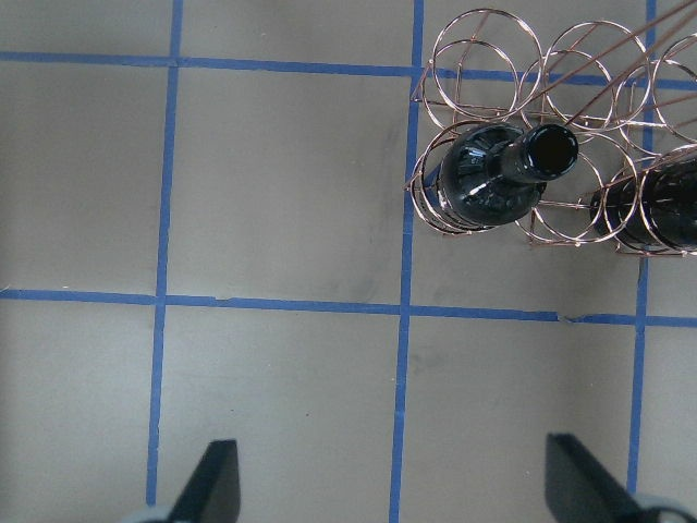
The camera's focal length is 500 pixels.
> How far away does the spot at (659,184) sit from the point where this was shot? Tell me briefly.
About 379 mm.
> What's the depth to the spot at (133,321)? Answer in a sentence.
It's roughly 504 mm from the lens.
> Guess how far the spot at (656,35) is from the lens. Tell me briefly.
Maybe 507 mm.
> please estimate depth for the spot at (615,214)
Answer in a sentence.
I'd say 441 mm.
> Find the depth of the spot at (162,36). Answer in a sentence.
It's about 503 mm away.
